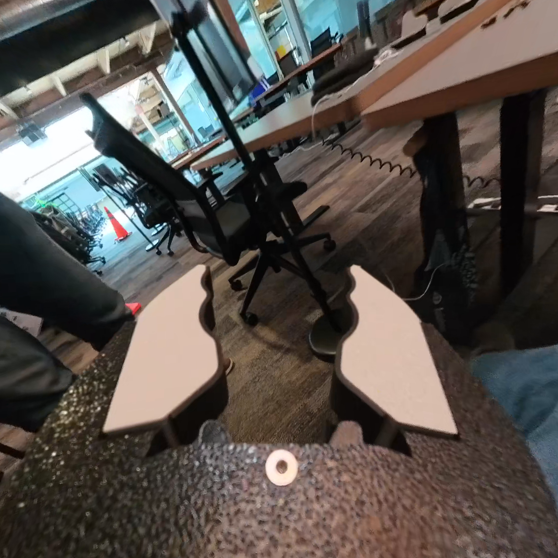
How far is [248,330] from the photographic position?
4.154 feet

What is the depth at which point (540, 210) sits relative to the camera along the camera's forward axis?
94.2 centimetres

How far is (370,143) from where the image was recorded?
2.540 meters

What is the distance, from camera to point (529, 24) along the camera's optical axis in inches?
15.06

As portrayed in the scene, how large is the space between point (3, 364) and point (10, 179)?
259.34 inches

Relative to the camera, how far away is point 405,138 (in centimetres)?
221.4

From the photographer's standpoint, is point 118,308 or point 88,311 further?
point 118,308

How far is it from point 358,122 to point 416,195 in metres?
2.518

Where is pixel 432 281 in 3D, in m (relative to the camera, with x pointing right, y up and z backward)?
(0.340, -0.007, -0.579)

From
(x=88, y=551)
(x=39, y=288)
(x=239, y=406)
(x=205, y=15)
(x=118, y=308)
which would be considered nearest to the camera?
(x=88, y=551)

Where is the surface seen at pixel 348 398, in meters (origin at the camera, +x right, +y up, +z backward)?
(0.019, -0.033, -0.070)

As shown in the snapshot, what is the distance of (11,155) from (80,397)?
7451 millimetres

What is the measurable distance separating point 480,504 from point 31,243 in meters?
0.953

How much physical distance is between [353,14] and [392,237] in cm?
503.1

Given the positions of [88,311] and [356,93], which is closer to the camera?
[356,93]

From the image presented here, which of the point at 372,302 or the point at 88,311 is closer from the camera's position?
the point at 372,302

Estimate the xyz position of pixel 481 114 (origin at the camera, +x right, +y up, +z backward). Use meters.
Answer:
(1.428, 1.150, -1.872)

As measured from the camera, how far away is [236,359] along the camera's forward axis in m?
1.155

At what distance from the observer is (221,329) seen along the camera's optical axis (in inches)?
54.60

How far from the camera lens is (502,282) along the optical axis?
0.818 meters

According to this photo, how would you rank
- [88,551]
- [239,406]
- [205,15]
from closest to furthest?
[88,551], [205,15], [239,406]

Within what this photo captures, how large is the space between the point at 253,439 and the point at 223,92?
0.959 metres

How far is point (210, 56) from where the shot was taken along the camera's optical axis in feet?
1.751
